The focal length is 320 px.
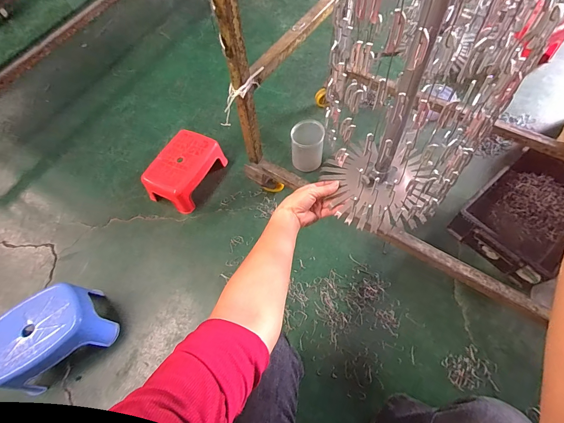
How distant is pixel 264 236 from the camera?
0.487m

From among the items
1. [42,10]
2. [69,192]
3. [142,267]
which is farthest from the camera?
[42,10]

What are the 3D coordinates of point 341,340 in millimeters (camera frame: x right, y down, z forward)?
(149, 324, 801)

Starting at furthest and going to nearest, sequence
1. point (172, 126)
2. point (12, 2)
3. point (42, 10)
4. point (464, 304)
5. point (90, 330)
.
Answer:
point (42, 10) → point (12, 2) → point (172, 126) → point (464, 304) → point (90, 330)

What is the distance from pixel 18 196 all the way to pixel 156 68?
74.5 centimetres

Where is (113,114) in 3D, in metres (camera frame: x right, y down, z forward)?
(-0.657, -0.377, 1.222)

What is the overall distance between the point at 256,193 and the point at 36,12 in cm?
167.5

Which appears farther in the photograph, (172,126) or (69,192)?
(172,126)

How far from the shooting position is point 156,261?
0.929 metres

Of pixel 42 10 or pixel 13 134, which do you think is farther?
pixel 42 10

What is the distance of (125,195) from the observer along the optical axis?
1.027 metres

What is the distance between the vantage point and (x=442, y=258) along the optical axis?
0.728 meters

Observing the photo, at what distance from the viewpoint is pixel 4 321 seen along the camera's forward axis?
0.712 m

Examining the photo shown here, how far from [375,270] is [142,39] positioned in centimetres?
146.7

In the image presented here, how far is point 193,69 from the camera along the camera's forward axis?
52.99 inches

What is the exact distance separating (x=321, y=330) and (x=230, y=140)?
2.333 feet

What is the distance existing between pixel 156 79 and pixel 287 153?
0.703 meters

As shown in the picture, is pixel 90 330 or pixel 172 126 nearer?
pixel 90 330

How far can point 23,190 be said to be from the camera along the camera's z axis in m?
1.053

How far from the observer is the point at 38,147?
111.1 centimetres

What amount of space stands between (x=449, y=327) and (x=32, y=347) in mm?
991

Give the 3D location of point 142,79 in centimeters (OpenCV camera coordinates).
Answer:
(-59.3, -56.1, 134.1)

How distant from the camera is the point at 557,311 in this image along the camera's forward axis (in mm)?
199
